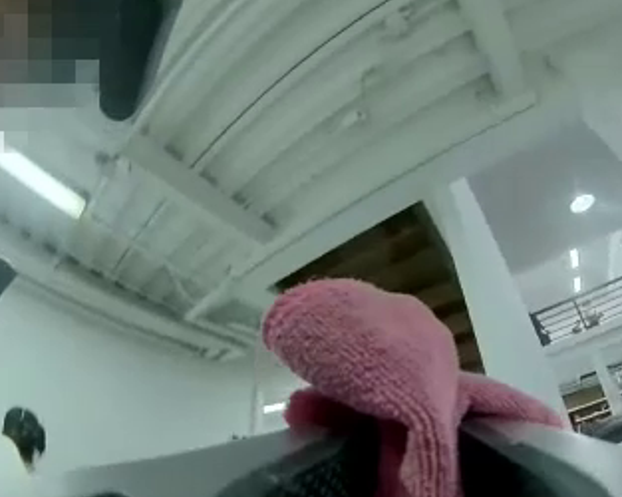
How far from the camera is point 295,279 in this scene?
2.346 metres

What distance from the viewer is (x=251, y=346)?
118.44 inches

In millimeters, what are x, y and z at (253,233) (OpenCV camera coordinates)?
(-373, -96, 2025)

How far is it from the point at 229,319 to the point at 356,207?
168.6 centimetres

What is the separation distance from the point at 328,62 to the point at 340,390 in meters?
1.559

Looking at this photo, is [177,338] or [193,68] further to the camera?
[177,338]

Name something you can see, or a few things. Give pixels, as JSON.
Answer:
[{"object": "cloth", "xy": [400, 440]}]

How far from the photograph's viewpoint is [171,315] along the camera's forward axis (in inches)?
107.58

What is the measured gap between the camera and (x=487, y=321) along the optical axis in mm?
1006

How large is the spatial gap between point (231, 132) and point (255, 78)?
332mm

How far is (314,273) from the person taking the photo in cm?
226.9

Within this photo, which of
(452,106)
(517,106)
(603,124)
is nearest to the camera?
(603,124)

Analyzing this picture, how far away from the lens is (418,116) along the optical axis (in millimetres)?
1481

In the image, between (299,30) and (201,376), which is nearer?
(299,30)

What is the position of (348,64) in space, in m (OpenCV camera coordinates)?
(0.134, -0.877, 1.331)

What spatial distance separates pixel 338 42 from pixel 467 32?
60.6 centimetres

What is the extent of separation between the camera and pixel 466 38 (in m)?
1.139

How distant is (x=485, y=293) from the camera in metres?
1.066
